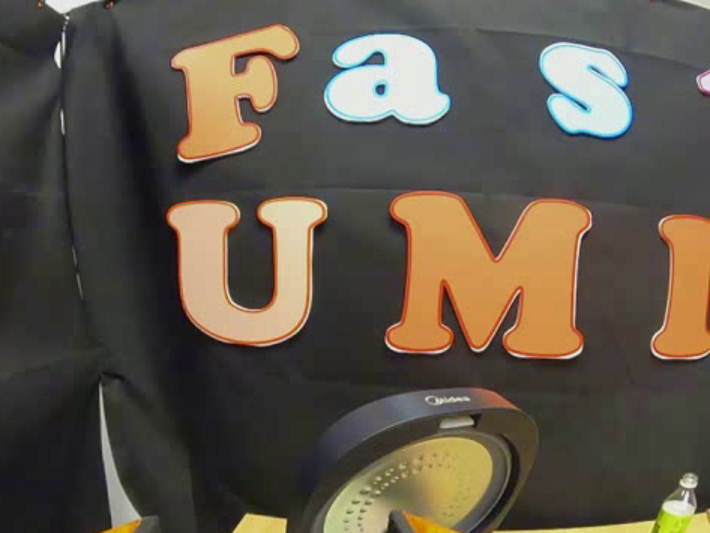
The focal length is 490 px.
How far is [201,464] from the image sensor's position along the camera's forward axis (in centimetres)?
98.3

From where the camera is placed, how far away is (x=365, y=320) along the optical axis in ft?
2.828

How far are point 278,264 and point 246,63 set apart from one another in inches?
19.48

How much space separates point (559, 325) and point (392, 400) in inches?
22.86

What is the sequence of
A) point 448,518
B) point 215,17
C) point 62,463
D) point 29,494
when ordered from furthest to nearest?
1. point 215,17
2. point 62,463
3. point 29,494
4. point 448,518

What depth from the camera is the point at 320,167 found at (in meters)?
0.884

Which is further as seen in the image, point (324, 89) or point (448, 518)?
point (324, 89)

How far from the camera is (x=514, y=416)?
35.7 centimetres

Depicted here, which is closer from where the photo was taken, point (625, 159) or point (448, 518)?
point (448, 518)

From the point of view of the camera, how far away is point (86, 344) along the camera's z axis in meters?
0.943

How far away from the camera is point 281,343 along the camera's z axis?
891mm

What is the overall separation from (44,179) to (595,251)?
1.121 m

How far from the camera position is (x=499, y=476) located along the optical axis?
0.400m

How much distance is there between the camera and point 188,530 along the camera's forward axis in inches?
38.97

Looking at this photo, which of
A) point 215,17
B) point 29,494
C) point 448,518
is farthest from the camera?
point 215,17

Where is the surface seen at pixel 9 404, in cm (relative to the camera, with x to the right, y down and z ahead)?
(-60.4, 26.7, 65.4)

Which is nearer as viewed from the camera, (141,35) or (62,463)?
(62,463)

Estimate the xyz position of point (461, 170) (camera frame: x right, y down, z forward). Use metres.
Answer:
(0.198, -0.200, 0.851)

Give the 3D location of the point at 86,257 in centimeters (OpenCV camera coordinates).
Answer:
(-59.0, -3.6, 94.6)

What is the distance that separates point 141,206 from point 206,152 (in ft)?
0.710

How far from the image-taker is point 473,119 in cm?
85.4

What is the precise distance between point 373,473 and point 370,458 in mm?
39

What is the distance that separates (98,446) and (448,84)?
1170mm
